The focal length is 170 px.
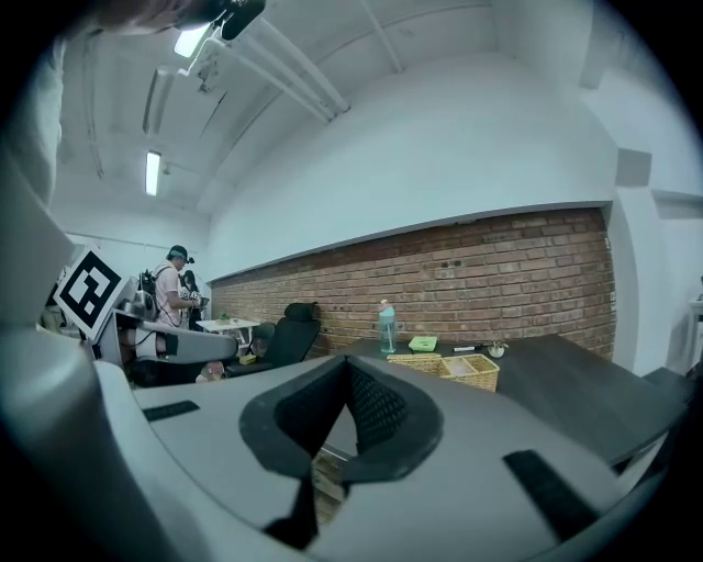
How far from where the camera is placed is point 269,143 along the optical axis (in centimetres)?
178.3

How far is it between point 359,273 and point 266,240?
1130 mm

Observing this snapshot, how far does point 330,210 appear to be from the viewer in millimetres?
1184

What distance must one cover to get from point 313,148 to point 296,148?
0.340m

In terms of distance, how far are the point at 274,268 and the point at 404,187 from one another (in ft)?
4.974

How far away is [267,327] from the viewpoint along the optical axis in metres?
1.622

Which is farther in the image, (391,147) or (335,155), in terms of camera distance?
(335,155)

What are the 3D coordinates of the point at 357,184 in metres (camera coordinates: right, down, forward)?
(0.052, -0.646, 1.070)

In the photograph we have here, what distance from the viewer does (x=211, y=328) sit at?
141.6 centimetres

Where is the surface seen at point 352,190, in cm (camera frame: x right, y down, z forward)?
(1.4, -61.5, 109.3)

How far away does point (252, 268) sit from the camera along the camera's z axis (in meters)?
1.845

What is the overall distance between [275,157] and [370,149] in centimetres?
147.5

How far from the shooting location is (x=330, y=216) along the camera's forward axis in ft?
3.871

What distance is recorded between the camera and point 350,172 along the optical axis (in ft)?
3.631

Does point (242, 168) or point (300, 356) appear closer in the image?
point (300, 356)

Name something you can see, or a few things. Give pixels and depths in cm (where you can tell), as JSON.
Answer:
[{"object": "person", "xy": [170, 291]}, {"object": "wicker box", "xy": [461, 368], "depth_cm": 37.2}]

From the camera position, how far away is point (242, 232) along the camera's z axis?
2032 mm
